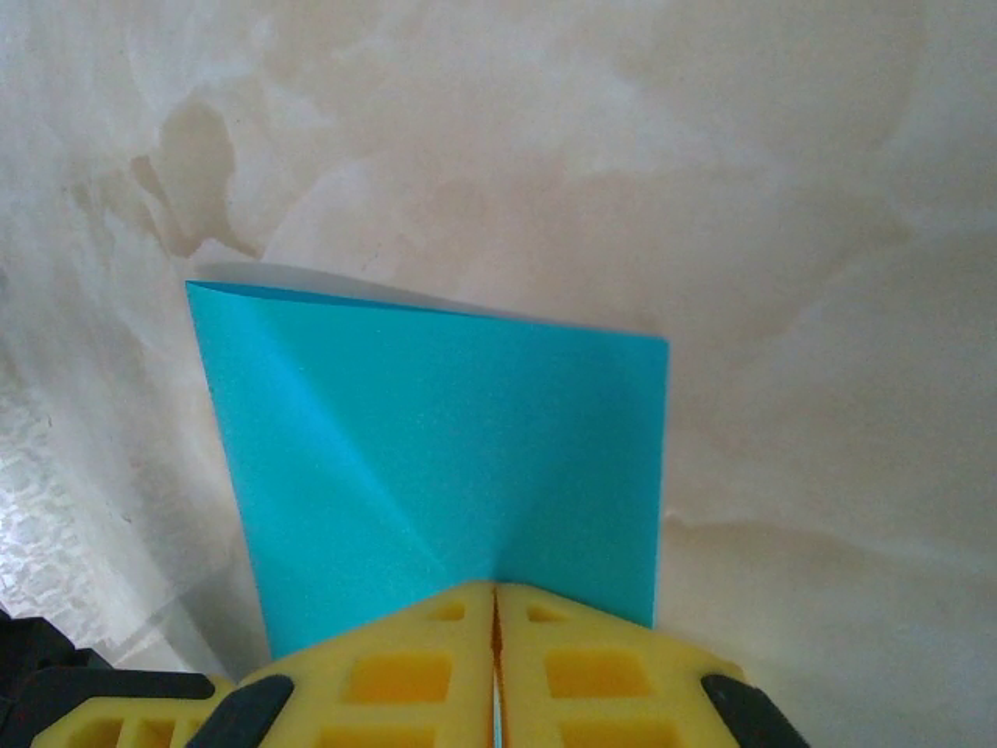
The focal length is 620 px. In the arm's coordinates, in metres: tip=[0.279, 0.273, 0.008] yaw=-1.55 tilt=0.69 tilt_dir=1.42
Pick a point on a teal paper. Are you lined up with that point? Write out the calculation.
Teal paper: pixel (416, 452)
Spot straight below the gripper: (502, 612)
Error right in the picture ≈ -0.016 m
Error up in the picture ≈ 0.023 m
Picture right, in the arm's axes = (cos(yaw), sin(yaw)) = (cos(-1.55), sin(-1.55)) = (0.021, -1.000)
Picture up, in the arm's axes = (-sin(yaw), cos(yaw)) = (1.000, 0.021)
Move = error right × picture right + error up × picture up = -0.016 × (0.021, -1.000) + 0.023 × (1.000, 0.021) = (0.023, 0.016) m
Goal = tip + move = (0.279, 0.273) + (0.023, 0.016) = (0.302, 0.289) m
Length of the move = √(0.023² + 0.016²) = 0.028 m
Lined up (within 0.02 m)? 0.028 ≥ 0.02, so no
